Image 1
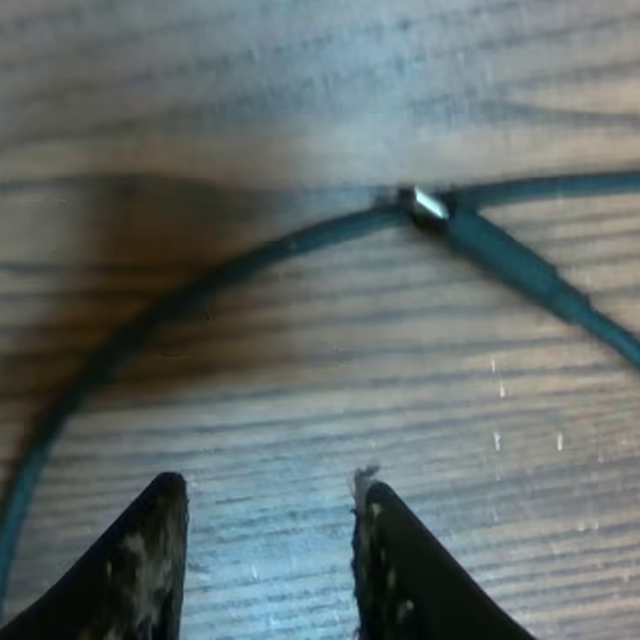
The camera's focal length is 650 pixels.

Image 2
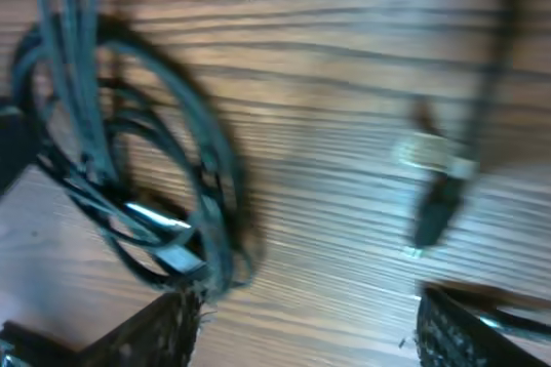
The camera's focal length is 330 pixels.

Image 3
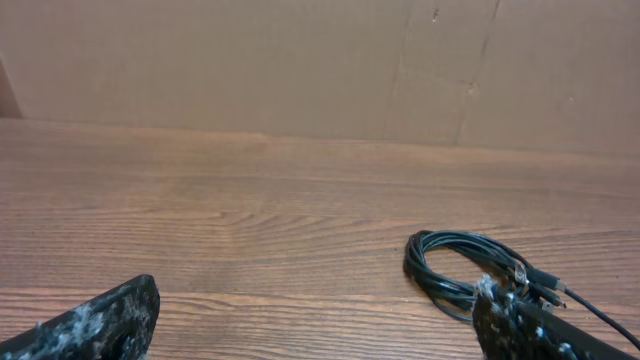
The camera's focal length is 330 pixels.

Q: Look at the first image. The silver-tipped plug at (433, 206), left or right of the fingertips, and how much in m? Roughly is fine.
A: right by 0.03
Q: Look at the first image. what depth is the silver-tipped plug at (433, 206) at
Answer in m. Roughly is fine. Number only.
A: 0.12
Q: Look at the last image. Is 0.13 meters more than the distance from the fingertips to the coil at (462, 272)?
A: no
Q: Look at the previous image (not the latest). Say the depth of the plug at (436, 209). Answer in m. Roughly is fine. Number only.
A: 0.11
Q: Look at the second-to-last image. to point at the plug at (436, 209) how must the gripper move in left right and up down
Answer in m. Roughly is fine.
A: right by 0.04 / up by 0.02
